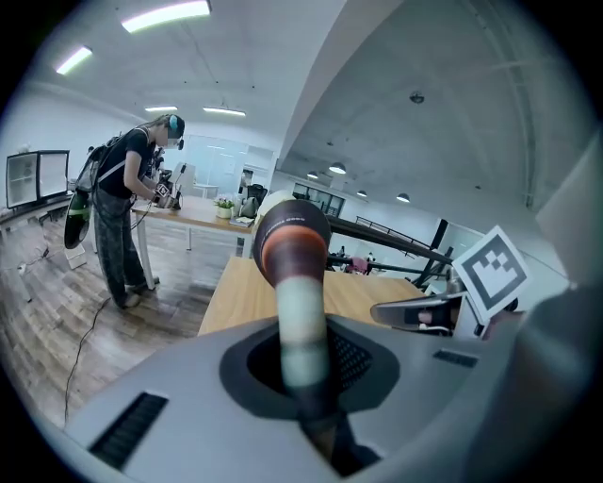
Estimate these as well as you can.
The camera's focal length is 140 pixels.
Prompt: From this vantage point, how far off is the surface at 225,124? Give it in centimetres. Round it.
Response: Around 336 cm

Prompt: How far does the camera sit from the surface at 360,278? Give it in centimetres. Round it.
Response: Around 73 cm

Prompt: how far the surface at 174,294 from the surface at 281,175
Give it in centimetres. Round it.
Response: Around 619 cm

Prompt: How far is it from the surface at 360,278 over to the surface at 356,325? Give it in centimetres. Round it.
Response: Around 72 cm

